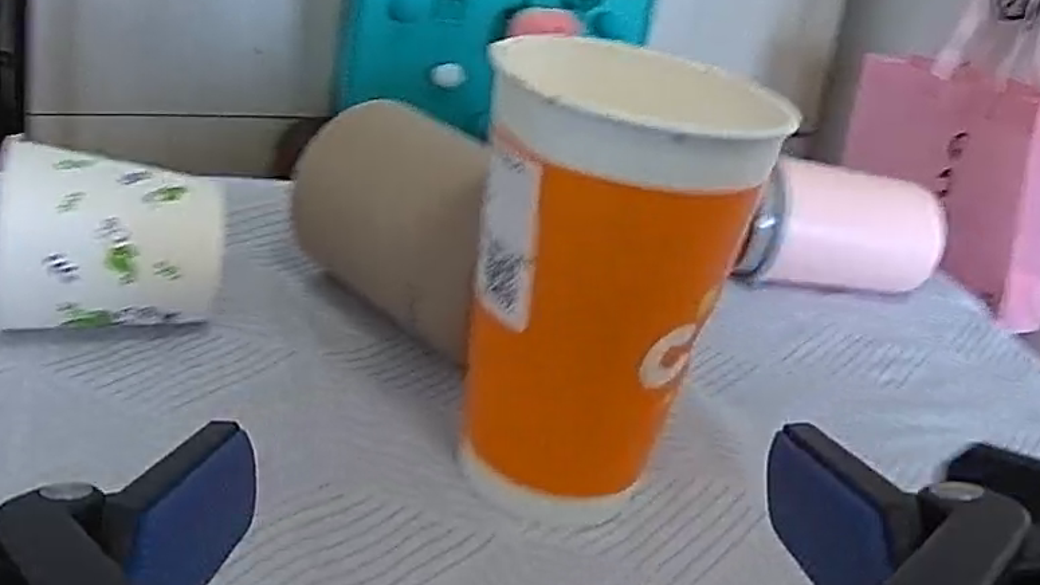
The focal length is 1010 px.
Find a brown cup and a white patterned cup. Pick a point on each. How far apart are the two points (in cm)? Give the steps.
Brown cup: pixel (388, 220), depth: about 36.4 cm
White patterned cup: pixel (108, 235), depth: about 31.8 cm
Difference in the image plane: about 9.1 cm
Depth difference = 36.4 - 31.8 = 4.6 cm
Distance = sqrt(difference in the image plane^2 + depth difference^2) = sqrt(9.1^2 + 4.6^2) = 10.2 cm
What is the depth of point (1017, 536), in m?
0.084
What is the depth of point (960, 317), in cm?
49.3
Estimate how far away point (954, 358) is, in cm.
45.0
